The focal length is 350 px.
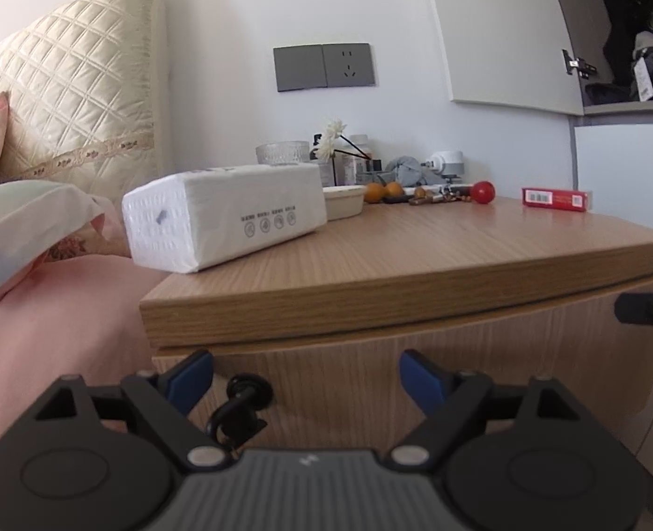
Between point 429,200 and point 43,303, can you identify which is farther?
point 429,200

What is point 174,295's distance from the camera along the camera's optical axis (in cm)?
15.6

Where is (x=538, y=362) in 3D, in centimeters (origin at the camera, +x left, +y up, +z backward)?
(-12.3, -5.5, -16.8)

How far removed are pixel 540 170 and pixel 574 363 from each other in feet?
1.953

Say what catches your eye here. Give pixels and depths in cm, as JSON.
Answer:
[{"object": "tissue pack", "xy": [225, 217], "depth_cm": 19.6}]

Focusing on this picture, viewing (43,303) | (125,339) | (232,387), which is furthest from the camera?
(125,339)

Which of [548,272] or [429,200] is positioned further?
[429,200]

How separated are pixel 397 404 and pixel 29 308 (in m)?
0.283

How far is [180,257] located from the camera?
188 mm

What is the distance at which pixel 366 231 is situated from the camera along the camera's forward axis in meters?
0.270

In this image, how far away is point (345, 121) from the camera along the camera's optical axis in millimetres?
561

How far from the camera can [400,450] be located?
0.202ft

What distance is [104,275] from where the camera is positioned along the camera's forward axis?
0.317 m

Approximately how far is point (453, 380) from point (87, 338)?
0.261 meters

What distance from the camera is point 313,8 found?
497 millimetres

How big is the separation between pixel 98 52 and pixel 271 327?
51.8 cm

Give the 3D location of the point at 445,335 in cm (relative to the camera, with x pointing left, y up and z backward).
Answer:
(-5.7, -3.3, -15.7)

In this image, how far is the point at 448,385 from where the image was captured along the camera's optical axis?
0.103 meters
